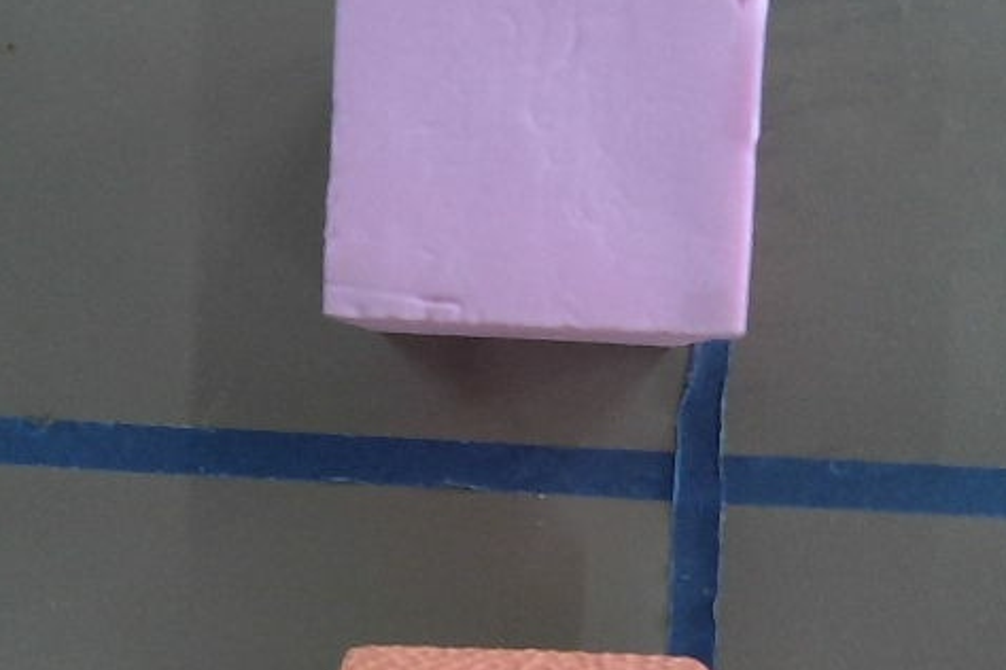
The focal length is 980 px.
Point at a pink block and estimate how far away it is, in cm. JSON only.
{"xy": [548, 54], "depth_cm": 13.8}
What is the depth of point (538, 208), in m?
0.138
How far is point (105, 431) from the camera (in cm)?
20.1
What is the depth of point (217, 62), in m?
0.199
